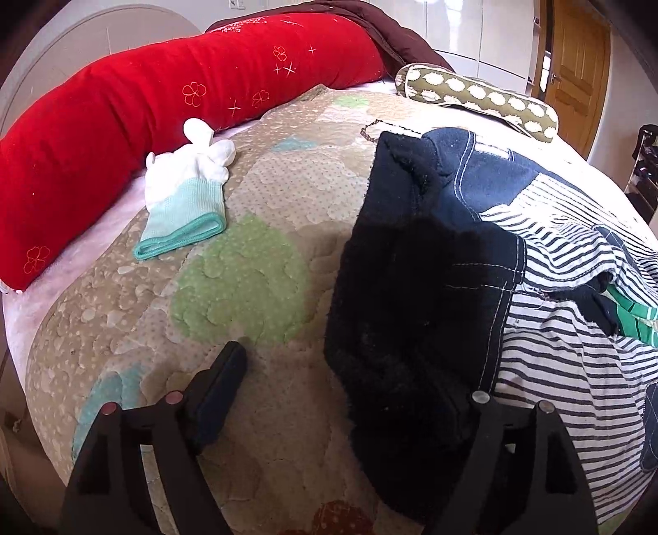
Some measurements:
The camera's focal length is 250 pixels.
Q: What is the depth value of point (426, 414), in mm? Roughly is fine.
A: 76
Q: Based on this photo, what's the distance between point (505, 336) and point (492, 189), in mm? Roughly is fine.
A: 118
Q: Is point (466, 352) farther from the camera than point (240, 238), or is it the other way around?
A: point (240, 238)
Q: Quick one: depth of point (505, 336), in mm? Roughly is fine.
A: 97
